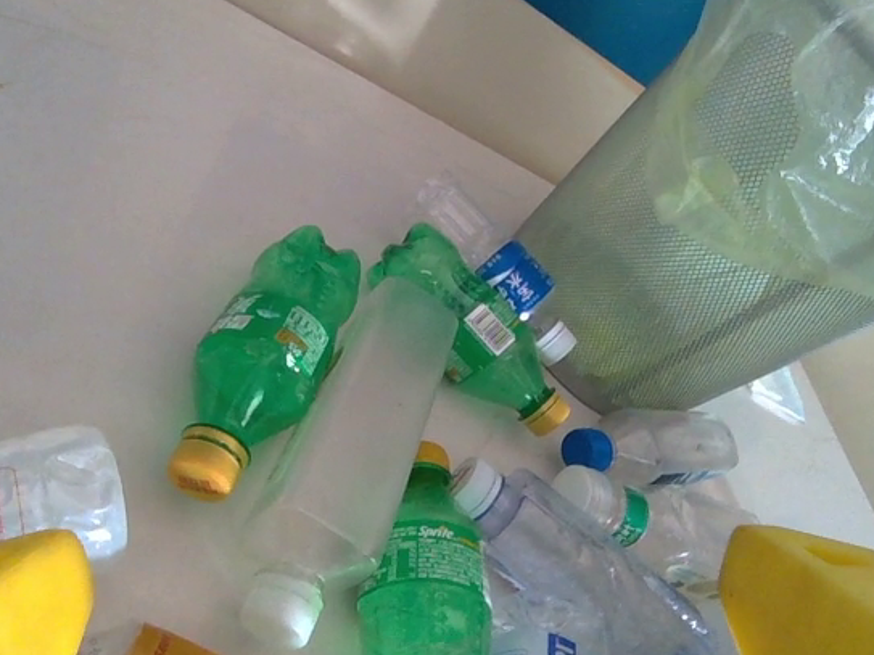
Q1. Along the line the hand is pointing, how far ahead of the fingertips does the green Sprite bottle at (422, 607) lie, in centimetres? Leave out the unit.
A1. 12.1

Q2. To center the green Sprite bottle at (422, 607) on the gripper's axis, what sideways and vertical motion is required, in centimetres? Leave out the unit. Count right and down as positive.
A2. (1.0, 15.3)

